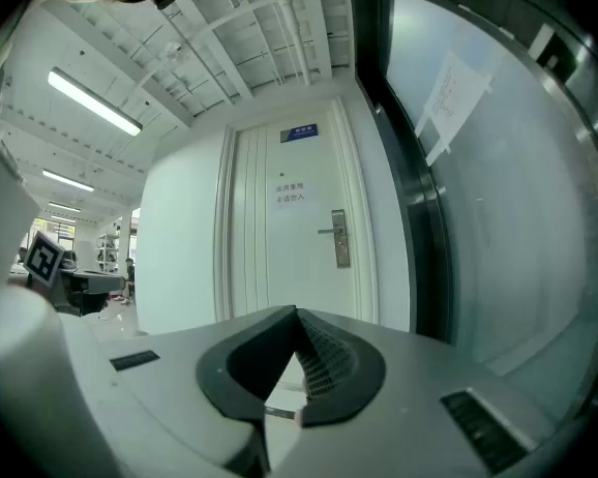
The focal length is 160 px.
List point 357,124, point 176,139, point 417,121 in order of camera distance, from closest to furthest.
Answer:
point 417,121 → point 357,124 → point 176,139

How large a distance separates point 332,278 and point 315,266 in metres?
0.12

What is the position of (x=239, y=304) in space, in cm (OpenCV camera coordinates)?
(-39.2, 43.7, 96.1)

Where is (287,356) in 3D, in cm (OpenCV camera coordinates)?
(-0.8, 8.2, 9.5)

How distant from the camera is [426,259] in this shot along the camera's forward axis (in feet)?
2.20

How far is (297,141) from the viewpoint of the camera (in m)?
1.05

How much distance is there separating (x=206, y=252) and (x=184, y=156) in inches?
42.66

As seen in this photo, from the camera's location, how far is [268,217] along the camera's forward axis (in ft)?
3.30

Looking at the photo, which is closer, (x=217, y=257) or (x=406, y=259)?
(x=406, y=259)

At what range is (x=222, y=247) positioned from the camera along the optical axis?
1.01 meters

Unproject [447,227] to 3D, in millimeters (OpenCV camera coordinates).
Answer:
(717, -49, 580)

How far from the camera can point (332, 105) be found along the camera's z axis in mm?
1002

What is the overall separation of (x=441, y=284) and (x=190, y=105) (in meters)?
2.83

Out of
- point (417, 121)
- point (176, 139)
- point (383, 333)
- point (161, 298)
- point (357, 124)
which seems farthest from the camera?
point (176, 139)

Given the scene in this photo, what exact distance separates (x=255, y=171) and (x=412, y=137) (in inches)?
43.64

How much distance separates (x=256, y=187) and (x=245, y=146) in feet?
1.45

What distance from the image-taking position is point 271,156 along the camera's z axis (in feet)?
3.53

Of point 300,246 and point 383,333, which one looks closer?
point 383,333

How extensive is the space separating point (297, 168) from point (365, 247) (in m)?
0.69

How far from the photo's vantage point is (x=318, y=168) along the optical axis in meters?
0.99

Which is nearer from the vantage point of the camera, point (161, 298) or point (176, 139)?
point (161, 298)

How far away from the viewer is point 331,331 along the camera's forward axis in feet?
0.25

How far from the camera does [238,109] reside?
1.22 meters
